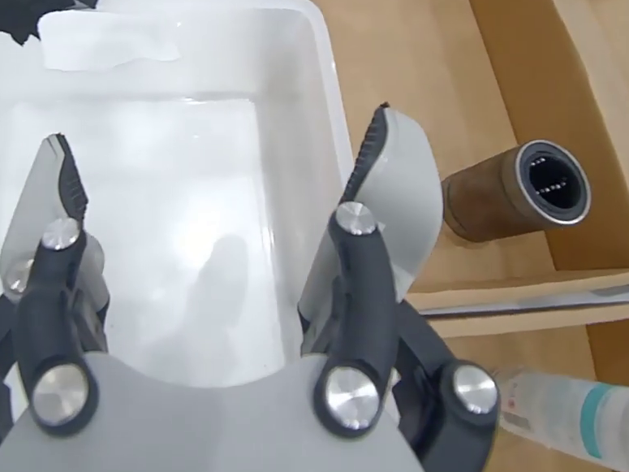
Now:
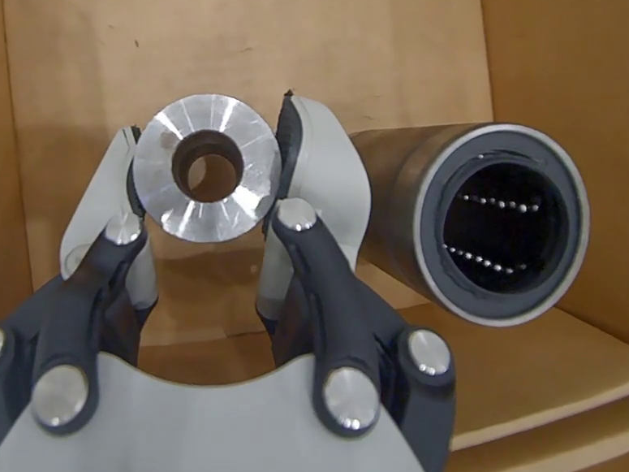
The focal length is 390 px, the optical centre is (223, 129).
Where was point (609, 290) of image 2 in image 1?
[612, 245]
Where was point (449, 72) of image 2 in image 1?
[497, 145]
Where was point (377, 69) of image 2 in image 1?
[461, 141]
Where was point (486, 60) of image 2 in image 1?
[516, 140]
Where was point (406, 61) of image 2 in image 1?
[474, 138]
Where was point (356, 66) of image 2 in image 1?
[450, 138]
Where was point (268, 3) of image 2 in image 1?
[401, 104]
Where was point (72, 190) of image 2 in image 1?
hidden
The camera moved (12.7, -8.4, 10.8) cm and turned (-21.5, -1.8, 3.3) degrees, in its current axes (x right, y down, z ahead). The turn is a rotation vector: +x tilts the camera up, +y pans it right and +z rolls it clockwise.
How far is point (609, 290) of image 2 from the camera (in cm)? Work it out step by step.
Same point in image 1: (612, 245)
Lens distortion: too large to triangulate
Depth ≈ 12.4 cm
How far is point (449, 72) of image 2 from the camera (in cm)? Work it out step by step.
Same point in image 1: (497, 145)
Lens distortion: too large to triangulate
Depth ≈ 16.5 cm
